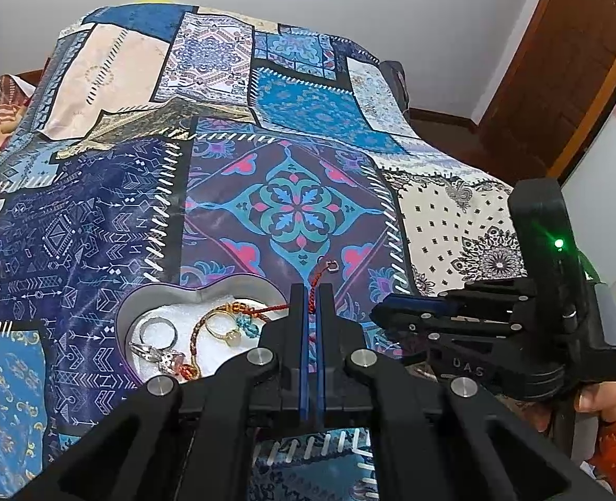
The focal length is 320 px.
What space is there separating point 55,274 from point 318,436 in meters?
0.205

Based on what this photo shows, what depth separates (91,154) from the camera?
0.801ft

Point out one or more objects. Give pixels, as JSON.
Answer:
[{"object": "wooden door", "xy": [588, 22]}, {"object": "red cord", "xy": [313, 286]}]

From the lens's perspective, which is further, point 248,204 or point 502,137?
point 502,137

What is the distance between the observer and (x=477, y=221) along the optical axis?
0.341m

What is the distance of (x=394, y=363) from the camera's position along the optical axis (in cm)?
8.0

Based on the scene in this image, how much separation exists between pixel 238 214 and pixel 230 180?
0.113ft

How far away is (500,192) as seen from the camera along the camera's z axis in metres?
0.364

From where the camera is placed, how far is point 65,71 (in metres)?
0.340

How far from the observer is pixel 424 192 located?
0.331 metres

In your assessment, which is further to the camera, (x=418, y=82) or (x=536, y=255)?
(x=418, y=82)

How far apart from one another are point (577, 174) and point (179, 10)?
1396 mm

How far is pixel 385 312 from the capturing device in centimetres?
22.6

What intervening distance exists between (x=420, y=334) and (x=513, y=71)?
219.3 cm

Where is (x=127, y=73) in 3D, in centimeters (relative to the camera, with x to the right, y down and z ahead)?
(-30.9, -28.7, 41.9)

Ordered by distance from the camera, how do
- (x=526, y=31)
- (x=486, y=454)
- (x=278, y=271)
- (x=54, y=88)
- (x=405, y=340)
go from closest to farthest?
(x=486, y=454), (x=405, y=340), (x=278, y=271), (x=54, y=88), (x=526, y=31)

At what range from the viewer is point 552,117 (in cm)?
134.5

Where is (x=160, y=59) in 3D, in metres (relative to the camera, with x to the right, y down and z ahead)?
(-0.276, -0.341, 0.469)
